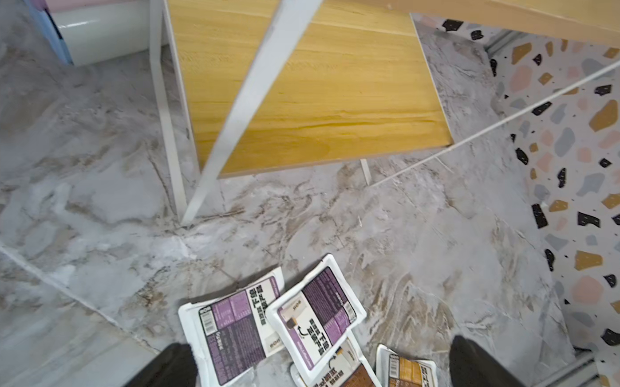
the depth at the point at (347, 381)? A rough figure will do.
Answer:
0.37 m
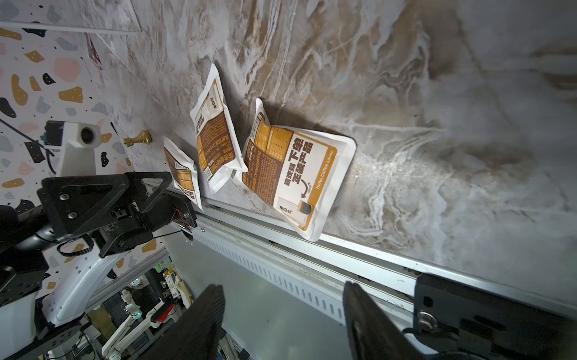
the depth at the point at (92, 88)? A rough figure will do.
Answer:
0.60 m
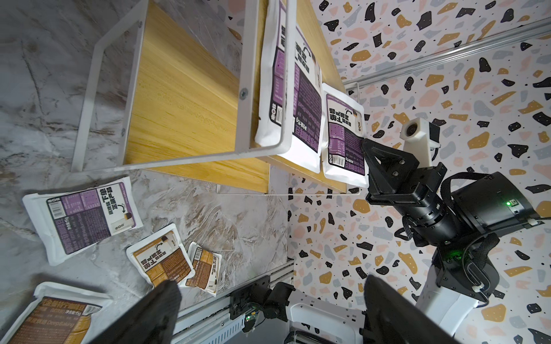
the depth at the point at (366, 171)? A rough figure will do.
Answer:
0.27 m
